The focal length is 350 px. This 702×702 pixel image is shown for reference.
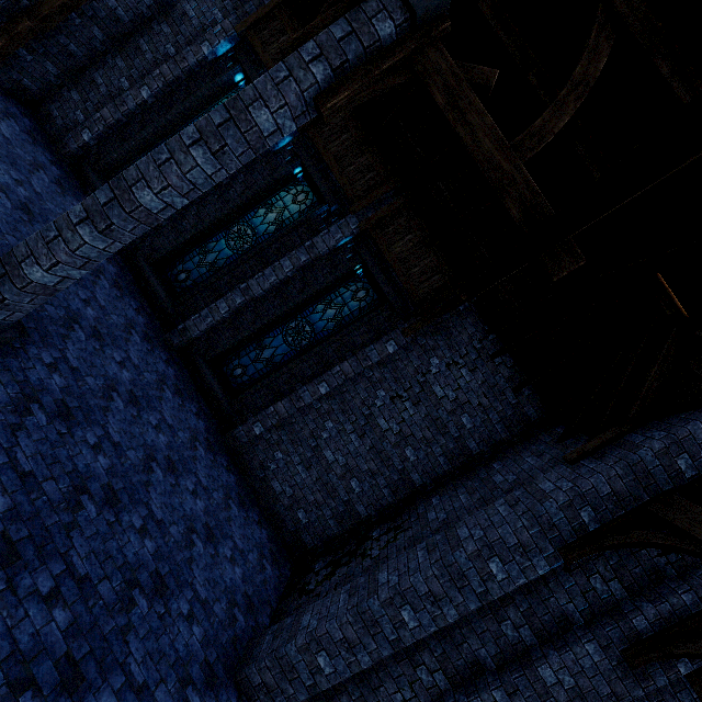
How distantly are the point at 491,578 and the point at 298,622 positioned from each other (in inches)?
128

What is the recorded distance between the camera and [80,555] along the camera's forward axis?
4.50 meters

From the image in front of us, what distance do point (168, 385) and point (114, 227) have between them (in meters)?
4.82

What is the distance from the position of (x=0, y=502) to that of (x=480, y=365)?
8.43 metres

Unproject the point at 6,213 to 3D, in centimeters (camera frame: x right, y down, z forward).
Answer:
(-650, -259, 661)

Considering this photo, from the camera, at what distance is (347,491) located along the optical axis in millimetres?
8609

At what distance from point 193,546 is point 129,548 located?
4.26 feet

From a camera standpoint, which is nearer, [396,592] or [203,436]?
[396,592]

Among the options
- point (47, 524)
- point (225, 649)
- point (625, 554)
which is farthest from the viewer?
point (225, 649)

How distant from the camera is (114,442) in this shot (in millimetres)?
5941

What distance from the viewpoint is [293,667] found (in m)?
5.38

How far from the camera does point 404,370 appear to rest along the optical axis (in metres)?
8.50

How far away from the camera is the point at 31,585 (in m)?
3.89

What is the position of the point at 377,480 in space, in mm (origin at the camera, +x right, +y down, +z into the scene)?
(654, 3162, 8539)

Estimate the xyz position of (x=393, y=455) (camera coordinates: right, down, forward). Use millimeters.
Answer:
(1024, 2539, 8508)

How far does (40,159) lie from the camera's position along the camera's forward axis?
8586 millimetres

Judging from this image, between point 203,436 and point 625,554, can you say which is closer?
point 625,554

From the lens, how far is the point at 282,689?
17.7ft

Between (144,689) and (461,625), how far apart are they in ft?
14.4

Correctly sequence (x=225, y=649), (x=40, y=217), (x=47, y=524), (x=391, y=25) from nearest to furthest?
(x=391, y=25), (x=47, y=524), (x=225, y=649), (x=40, y=217)

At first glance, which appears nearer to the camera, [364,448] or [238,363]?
[364,448]

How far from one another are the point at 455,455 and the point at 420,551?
10.00ft

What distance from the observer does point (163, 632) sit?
492 cm
